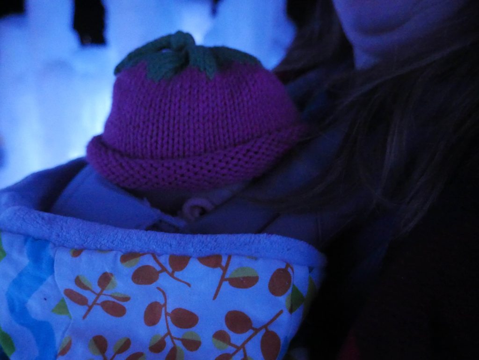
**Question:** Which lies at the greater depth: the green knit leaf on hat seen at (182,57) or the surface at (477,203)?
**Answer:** It's the green knit leaf on hat seen at (182,57).

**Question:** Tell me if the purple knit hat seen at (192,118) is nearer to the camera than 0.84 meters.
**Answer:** Yes

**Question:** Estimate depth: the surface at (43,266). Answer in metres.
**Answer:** It's roughly 0.383 meters from the lens.

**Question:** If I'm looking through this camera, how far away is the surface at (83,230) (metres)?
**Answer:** 0.383 meters.

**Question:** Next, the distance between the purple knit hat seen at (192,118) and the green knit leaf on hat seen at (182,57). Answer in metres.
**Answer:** Roughly 0.058 meters.

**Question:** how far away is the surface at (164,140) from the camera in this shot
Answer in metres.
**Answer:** About 0.383 meters from the camera.

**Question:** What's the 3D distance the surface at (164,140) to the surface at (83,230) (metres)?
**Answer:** ~0.087 meters

